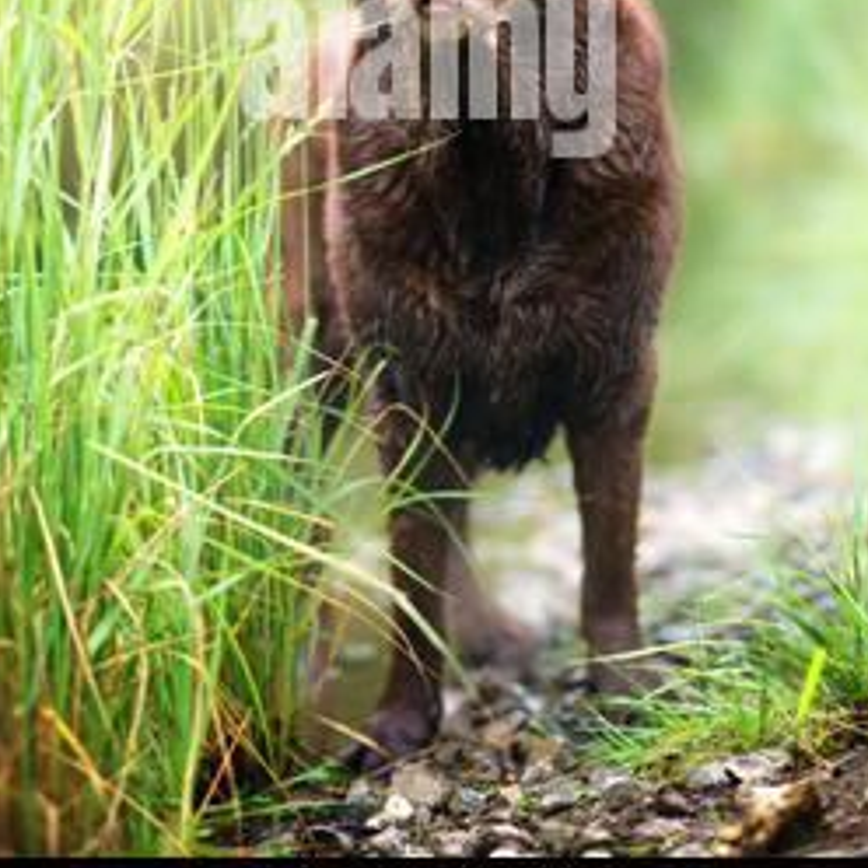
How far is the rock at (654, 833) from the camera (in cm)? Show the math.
Edges: (627, 840), (688, 840)
Actual size ≈ 7.8 cm
Apparent size = 688 − 627 = 61 px
Focal length ≈ 2500 px
Depth = focal length × actual size / apparent size = 2500 × 7.8 / 61 = 319.7 cm
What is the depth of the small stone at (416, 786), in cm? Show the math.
Edges: (395, 771), (440, 806)
Actual size ≈ 8.2 cm
Apparent size = √((440 − 395)² + (806 − 771)²) = 57 px
Depth = focal length × actual size / apparent size = 2500 × 8.2 / 57 = 359.6 cm
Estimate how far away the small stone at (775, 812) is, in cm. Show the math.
Edges: (719, 831), (819, 818)
Actual size ≈ 12.0 cm
Apparent size = √((819 − 719)² + (831 − 818)²) = 101 px
Depth = focal length × actual size / apparent size = 2500 × 12.0 / 101 = 297.0 cm
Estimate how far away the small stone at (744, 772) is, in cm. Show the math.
Edges: (686, 779), (791, 761)
Actual size ≈ 14.3 cm
Apparent size = √((791 − 686)² + (779 − 761)²) = 107 px
Depth = focal length × actual size / apparent size = 2500 × 14.3 / 107 = 334.1 cm
